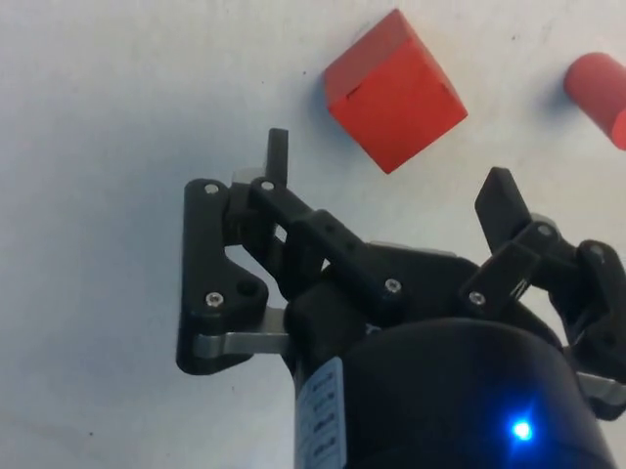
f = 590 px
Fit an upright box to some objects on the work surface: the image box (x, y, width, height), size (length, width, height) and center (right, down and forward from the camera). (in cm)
- red cube: [324, 10, 144, 163]; [5.1, 5.0, 5.1]; [4.0, -7.4, 30.4] cm

